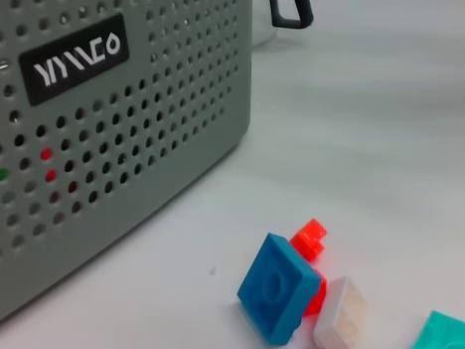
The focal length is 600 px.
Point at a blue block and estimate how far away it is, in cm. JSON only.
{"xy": [278, 286], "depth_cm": 24.6}
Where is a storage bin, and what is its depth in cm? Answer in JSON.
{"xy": [74, 86], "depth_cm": 25.1}
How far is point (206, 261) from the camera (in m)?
0.294
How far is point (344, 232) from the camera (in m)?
0.309
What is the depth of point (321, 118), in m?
0.437
